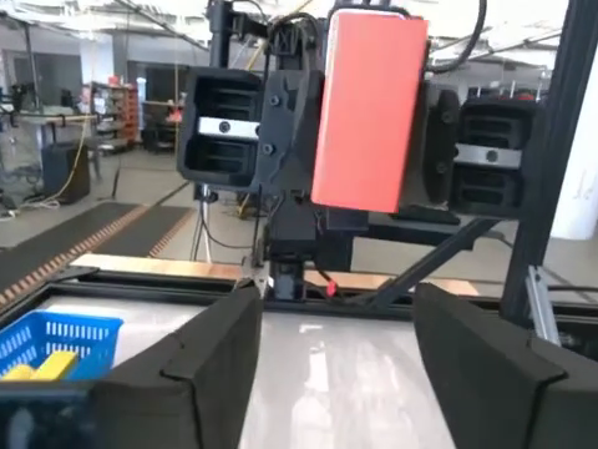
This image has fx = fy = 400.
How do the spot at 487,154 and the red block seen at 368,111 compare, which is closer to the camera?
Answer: The red block seen at 368,111
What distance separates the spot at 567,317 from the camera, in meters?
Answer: 0.630 m
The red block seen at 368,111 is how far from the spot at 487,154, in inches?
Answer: 3.8 in
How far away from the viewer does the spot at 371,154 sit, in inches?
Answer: 5.7 in
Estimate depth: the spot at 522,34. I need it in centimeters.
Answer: 390.7 cm
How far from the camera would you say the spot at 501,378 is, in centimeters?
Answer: 6.8 cm
